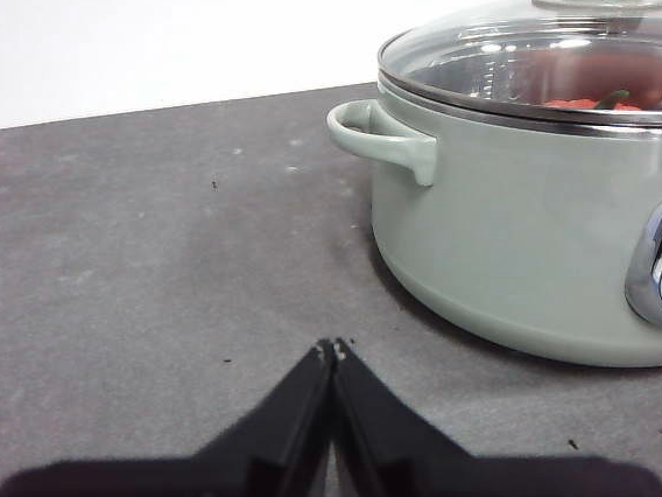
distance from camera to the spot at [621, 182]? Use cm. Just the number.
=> 20.8
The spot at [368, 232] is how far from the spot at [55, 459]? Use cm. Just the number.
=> 25.6
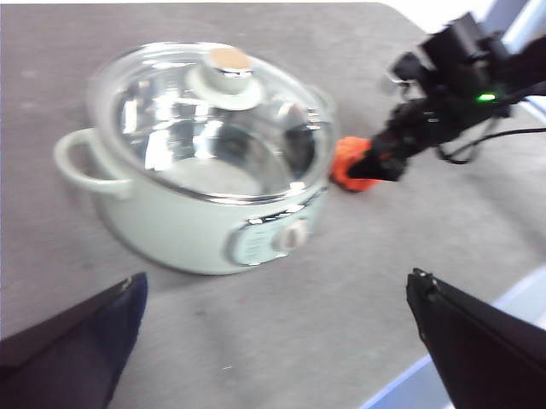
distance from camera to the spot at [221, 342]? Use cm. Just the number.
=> 38.0
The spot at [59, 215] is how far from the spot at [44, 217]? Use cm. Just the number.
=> 1.4
